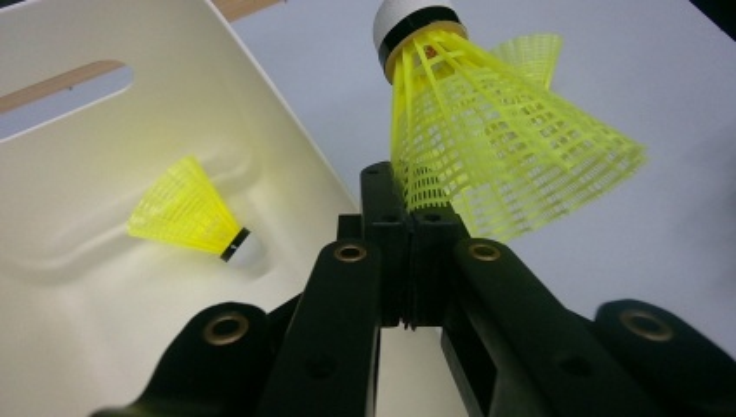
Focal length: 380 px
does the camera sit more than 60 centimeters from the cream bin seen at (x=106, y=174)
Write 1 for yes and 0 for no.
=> 0
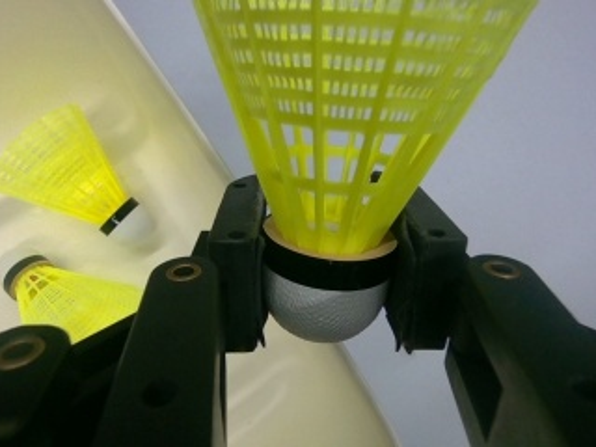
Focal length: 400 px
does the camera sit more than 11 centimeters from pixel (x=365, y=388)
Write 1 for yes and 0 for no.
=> 1
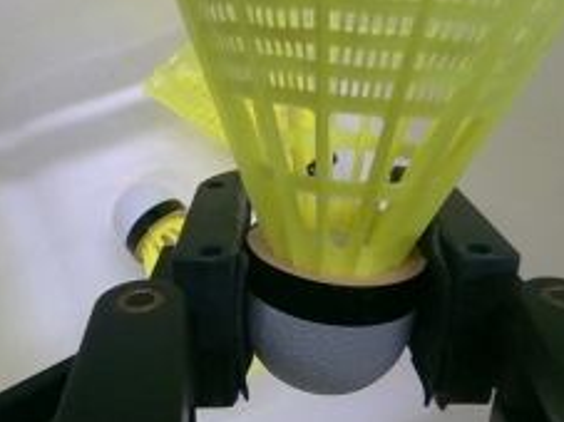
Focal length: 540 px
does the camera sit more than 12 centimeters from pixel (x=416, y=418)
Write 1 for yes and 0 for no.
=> 1
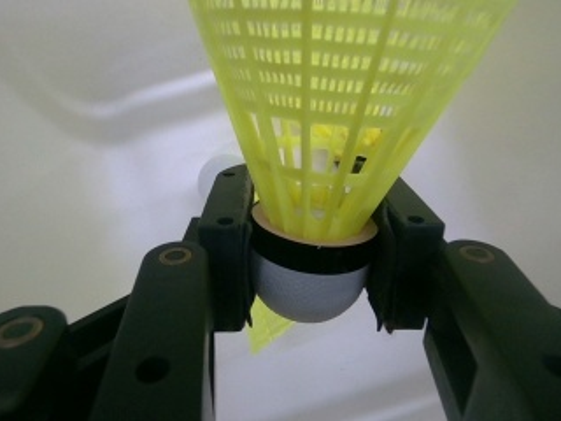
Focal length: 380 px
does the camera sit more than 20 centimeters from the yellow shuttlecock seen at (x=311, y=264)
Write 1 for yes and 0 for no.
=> 0
